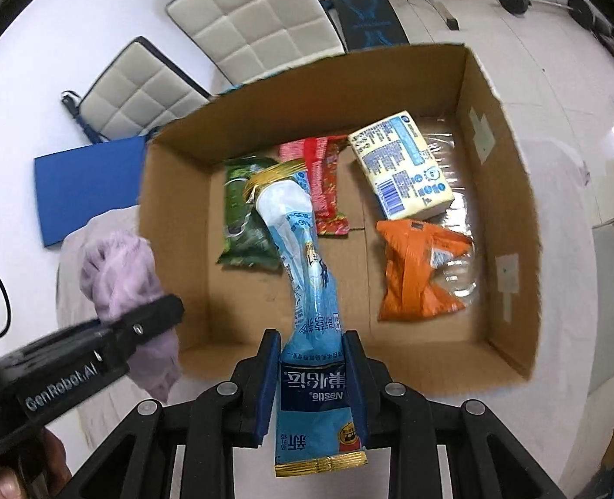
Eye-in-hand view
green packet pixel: 247,217
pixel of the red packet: 325,182
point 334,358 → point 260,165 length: 8.2 inches
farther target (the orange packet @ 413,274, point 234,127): point 234,127
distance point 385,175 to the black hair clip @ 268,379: not in the image
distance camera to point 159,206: 10.3 inches
